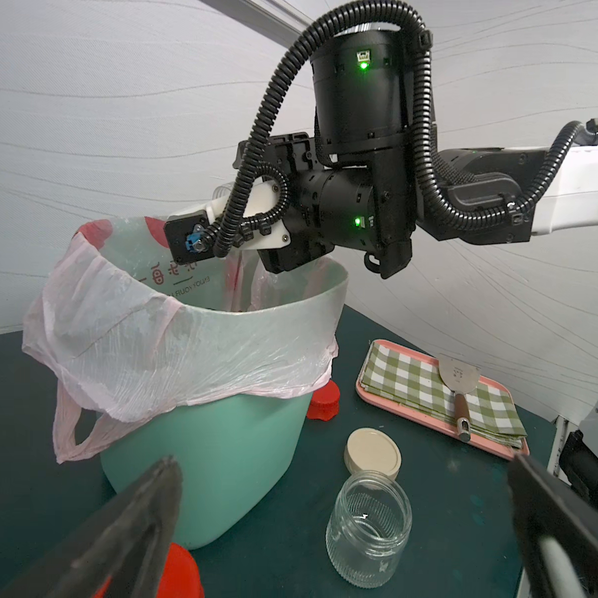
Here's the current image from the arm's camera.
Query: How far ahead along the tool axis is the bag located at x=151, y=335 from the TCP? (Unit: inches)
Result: 4.9
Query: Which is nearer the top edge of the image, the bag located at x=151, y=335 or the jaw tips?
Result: the bag located at x=151, y=335
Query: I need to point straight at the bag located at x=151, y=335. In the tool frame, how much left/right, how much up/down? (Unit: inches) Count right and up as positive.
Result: (-5.0, -1.5)
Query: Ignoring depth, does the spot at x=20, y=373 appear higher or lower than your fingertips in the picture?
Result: higher
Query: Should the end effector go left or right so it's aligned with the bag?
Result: left
